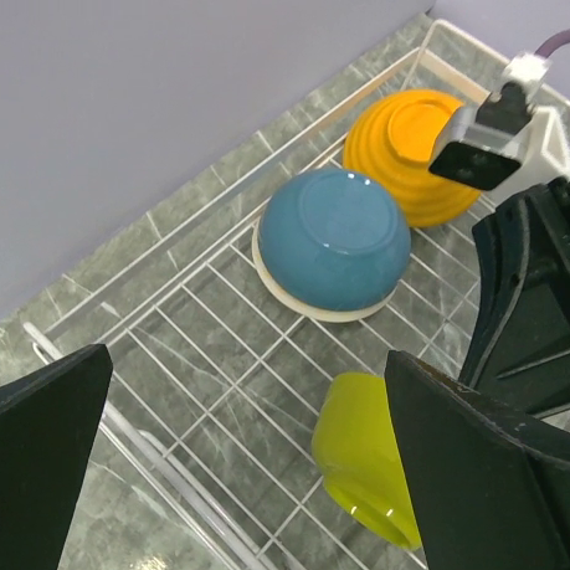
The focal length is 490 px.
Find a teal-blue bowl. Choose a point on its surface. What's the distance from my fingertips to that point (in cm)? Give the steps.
Where the fingertips would meet: pixel (245, 359), depth ≈ 14.9 cm
Teal-blue bowl: pixel (332, 241), depth ≈ 32.9 cm
Forward = object depth - fingertip depth = 32.9 - 14.9 = 18.0 cm
Right of the fingertips ≈ 5.1 cm
Down from the fingertips ≈ -5.8 cm
Straight-line distance = √(forward² + right² + down²) = √(18.0² + 5.1² + (-5.8)²) = 19.6 cm
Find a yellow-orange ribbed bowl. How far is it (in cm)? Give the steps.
Position in the image: (389, 142)
Edges: (394, 94), (420, 227)
Size in pixels = √((420 - 394)² + (227 - 94)²) = 136 px
Real size ≈ 11.1 cm
Distance = focal length · real size / size in pixels = 490 · 11.1 / 136 = 40.0 cm
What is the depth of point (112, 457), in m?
0.348
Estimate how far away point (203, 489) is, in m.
0.343
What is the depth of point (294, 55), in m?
0.464
